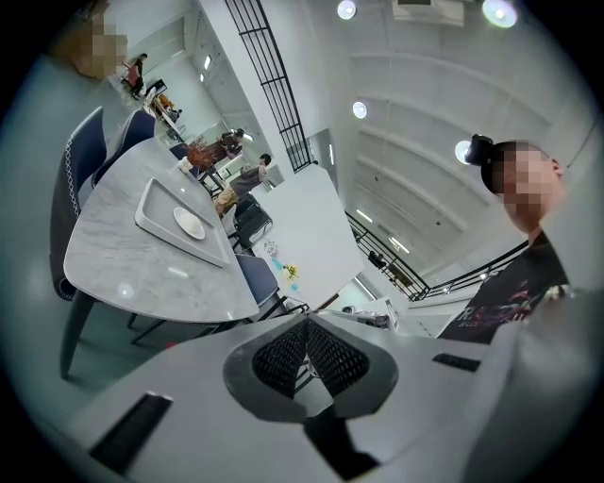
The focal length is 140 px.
[request] Please tell me the depth of the spot at pixel (314, 142) as seen from the camera. Measure in centimetres. Answer in JSON.
[reply] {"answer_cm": 454}
[request] How far does the camera sit from the spot at pixel (267, 119) (centimetres)? Answer in JSON.
[reply] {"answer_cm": 303}
[request] Is the spot at pixel (350, 277) farther from the camera than the spot at pixel (400, 275)? Answer in JSON.
[reply] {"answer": false}
[request] Distance of the spot at pixel (304, 127) from the lens (centimetres)? Answer in JSON.
[reply] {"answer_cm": 378}
[request] Measure how far the spot at pixel (304, 127) and the spot at pixel (248, 209) are from each other. Measure in centimetres. Answer in JSON.
[reply] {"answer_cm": 315}
[request] How far apart are the spot at pixel (257, 134) and the spot at pixel (314, 142) in real space, point to point (centimetres)? Answer in JSON.
[reply] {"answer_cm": 208}
[request] What depth would a depth sensor at the camera report for the spot at pixel (257, 134) (centimetres)? Answer in JSON.
[reply] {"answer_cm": 352}
